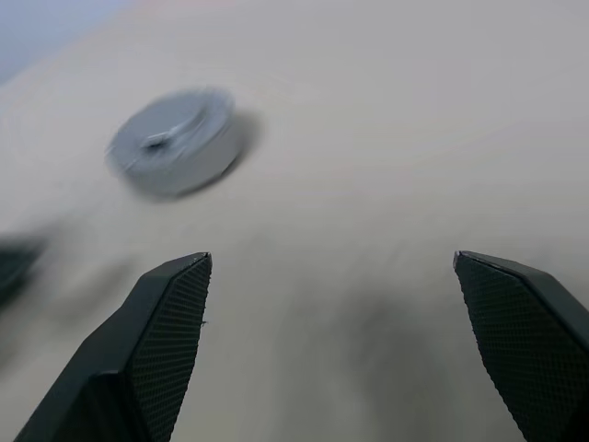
Say the depth of pixel (525, 401). [inches] A rough figure will do.
3 inches
Is pixel (492, 289) in excess of 2 inches from the lens?
Yes
Distance of pixel (508, 297) from the lens? [inches] A rough figure will do.
3 inches
Kindly provide the distance between pixel (492, 289) and pixel (525, 401). [inches] A rough figure will do.
1 inch
How much distance separates the camera from pixel (179, 287)? [inches] A rough figure will do.
3 inches
